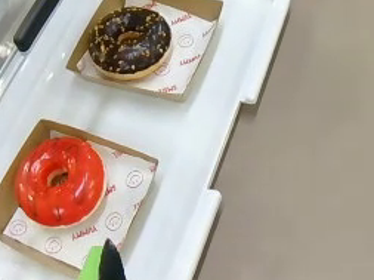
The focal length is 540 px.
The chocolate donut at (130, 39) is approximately 9.2 cm in width.
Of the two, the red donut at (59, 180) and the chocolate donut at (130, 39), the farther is the chocolate donut.
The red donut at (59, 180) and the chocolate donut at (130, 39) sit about 17.5 cm from each other.
